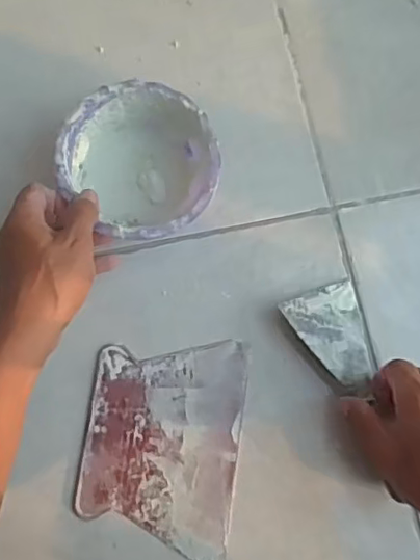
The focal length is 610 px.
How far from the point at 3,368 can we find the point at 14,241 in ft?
0.327

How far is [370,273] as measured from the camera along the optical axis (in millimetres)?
540

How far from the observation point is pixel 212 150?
0.483 meters

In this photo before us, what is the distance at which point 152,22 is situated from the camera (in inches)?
21.62

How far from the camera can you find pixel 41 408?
1.594 ft

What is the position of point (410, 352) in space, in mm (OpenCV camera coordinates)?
(160, 58, 528)

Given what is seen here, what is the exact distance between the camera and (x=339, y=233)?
0.542 m

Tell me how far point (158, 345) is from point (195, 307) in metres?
0.045

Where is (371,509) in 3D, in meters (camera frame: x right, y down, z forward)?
(0.121, 0.177, 0.500)

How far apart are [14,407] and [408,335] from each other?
0.328 m

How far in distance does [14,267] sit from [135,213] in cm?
13.6

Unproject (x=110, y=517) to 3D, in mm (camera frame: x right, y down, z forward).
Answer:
(-80, 186, 481)

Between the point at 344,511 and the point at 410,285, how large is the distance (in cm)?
19.1

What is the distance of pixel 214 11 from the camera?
21.97 inches

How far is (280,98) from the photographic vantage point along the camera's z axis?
1.820 ft

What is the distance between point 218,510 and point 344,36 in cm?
42.6

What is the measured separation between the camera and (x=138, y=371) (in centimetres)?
50.0

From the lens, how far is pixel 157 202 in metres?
0.514
